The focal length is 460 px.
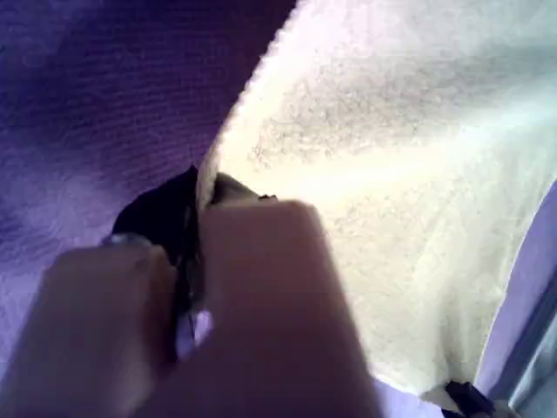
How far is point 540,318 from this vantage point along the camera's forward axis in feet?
1.727
